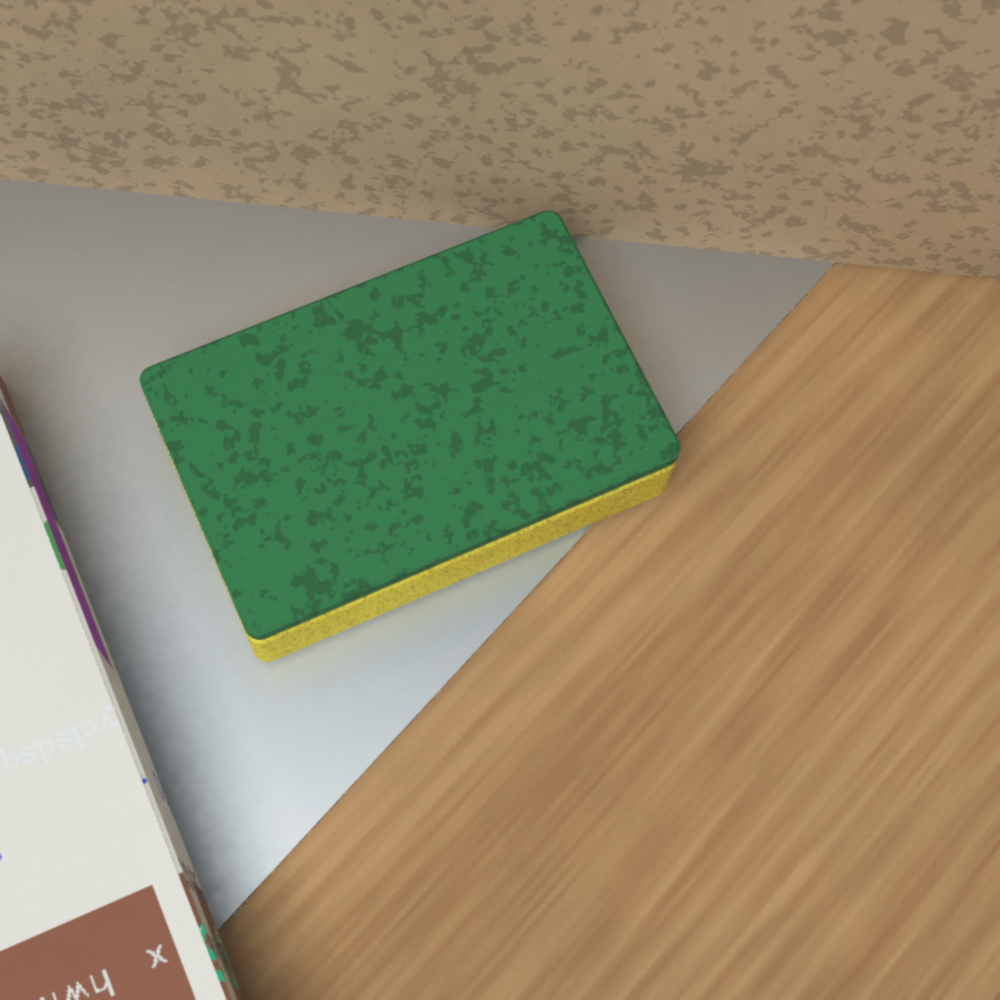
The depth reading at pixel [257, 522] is 0.39 m.
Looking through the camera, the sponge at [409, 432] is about 0.39 m away.
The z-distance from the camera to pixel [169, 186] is 0.44 m.
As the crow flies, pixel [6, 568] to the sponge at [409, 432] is 0.09 m.
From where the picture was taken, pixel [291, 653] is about 0.40 m away.
